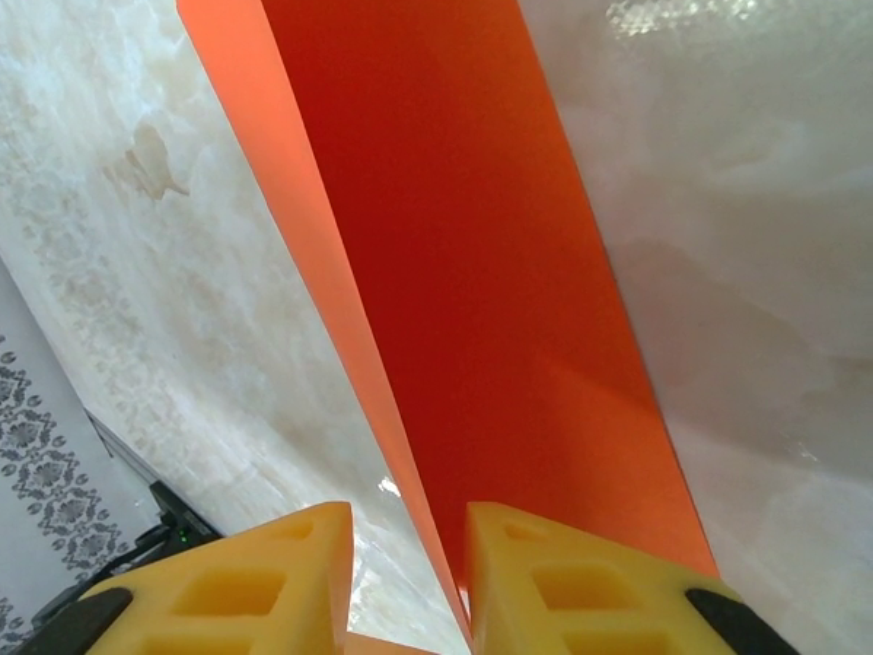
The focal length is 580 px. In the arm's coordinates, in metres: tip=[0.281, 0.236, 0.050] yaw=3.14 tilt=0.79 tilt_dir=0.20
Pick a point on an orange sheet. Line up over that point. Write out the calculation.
Orange sheet: at (379, 82)
Where the gripper would land: (447, 495)
Offset right in the picture: about -0.026 m
Offset up in the picture: about 0.062 m
Picture right, in the arm's axes = (cos(yaw), sin(yaw)) = (cos(3.14), sin(3.14)) = (-1.000, 0.002)
Picture up, in the arm's axes = (-sin(yaw), cos(yaw)) = (-0.002, -1.000)
Move = offset right * picture right + offset up * picture up = -0.026 * (-1.000, 0.002) + 0.062 * (-0.002, -1.000) = (0.026, -0.062) m
Target = tip + move = (0.281, 0.236) + (0.026, -0.062) = (0.307, 0.174) m
Distance to move = sqrt(0.026^2 + (-0.062)^2) = 0.067 m
Lined up already (within 0.02 m)? 0.067 >= 0.02, so no
